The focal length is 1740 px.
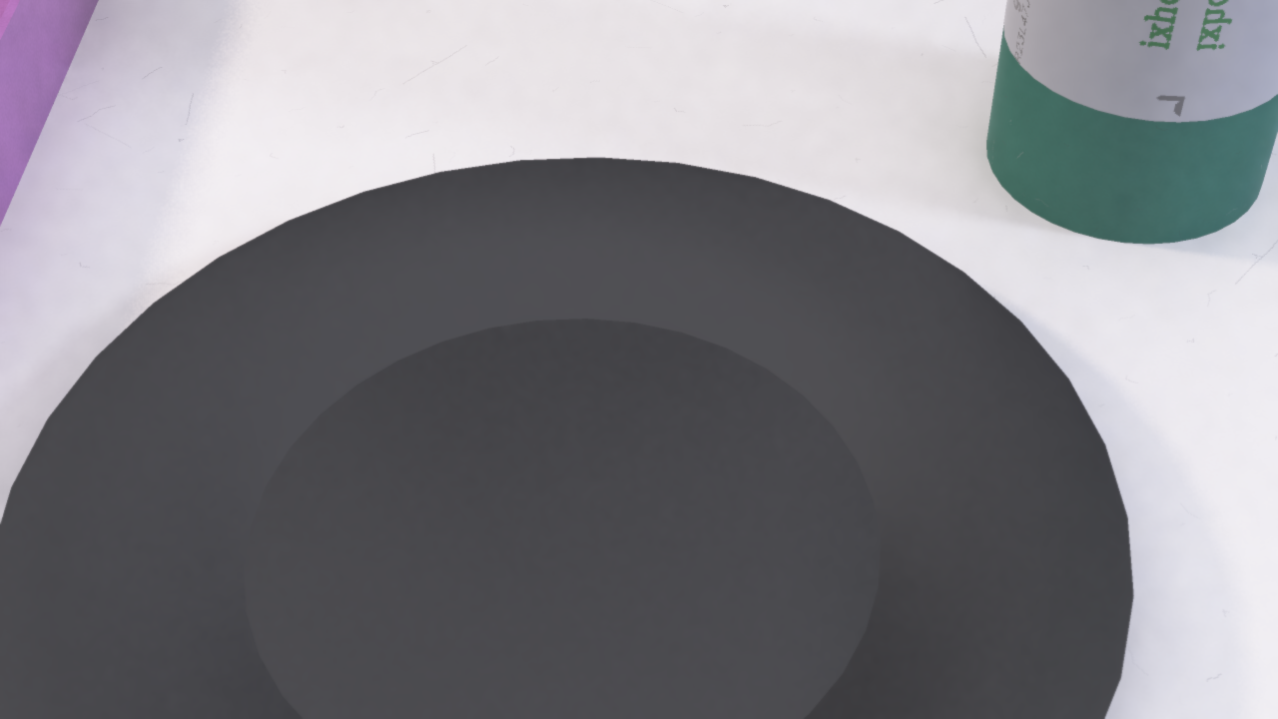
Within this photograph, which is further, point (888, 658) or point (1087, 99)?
point (1087, 99)

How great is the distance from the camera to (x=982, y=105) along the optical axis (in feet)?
1.666

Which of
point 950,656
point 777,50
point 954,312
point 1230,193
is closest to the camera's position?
point 950,656

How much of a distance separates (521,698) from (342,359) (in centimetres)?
11.0

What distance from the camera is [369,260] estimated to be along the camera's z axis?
446 mm

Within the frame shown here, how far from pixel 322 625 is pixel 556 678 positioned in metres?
0.053

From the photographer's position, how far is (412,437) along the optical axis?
1.350ft

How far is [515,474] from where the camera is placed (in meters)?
0.403

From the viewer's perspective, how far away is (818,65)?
52.4 centimetres

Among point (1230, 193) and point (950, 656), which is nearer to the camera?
point (950, 656)

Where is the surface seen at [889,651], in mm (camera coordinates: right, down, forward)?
(52, 61, 362)

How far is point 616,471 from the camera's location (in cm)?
40.3

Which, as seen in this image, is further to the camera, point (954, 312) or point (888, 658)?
point (954, 312)

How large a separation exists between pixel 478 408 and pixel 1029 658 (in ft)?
0.469

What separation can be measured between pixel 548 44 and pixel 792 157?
9.2cm

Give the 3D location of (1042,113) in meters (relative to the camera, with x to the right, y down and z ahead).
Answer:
(0.105, -0.064, 0.452)

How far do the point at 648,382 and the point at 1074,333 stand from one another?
0.109 m

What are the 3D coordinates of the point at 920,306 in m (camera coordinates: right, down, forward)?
(0.069, -0.013, 0.428)

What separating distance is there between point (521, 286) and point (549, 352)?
23 mm

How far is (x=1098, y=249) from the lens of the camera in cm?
46.1

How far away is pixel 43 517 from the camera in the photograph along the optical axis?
15.07 inches

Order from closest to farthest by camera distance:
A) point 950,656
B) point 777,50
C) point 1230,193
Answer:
point 950,656 < point 1230,193 < point 777,50

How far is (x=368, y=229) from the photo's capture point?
1.484ft
